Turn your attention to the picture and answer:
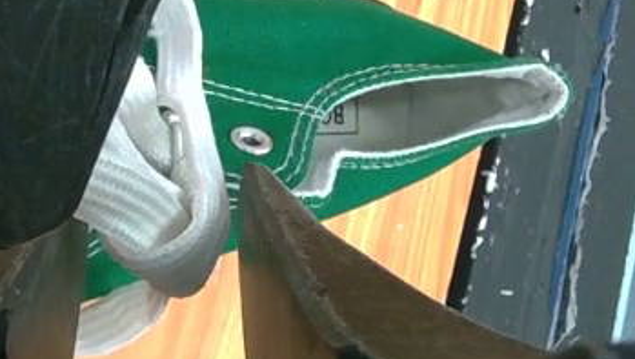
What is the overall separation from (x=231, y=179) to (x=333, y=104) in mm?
43

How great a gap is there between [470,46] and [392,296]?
153 millimetres

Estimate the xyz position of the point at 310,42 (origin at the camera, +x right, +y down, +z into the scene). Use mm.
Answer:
(-2, -36, 208)

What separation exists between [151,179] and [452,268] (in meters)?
0.243

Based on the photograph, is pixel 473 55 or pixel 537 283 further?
pixel 537 283

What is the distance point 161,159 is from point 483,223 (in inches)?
9.74

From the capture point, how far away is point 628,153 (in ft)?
1.387

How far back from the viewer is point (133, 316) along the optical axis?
0.582 ft

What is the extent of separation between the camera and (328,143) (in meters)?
0.196

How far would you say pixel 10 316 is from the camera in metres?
0.076

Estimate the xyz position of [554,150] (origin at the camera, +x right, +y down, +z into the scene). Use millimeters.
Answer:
(104, -15, 381)

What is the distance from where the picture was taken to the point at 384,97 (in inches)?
8.46

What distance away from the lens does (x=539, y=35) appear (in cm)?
36.7

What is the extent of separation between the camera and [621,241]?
0.426 m

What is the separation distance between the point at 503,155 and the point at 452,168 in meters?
0.034

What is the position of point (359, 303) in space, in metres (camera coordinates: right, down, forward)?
(0.004, 0.013, 0.089)

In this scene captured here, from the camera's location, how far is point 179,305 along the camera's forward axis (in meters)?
0.247

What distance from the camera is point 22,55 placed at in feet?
0.192

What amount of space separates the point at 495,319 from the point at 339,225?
108 millimetres
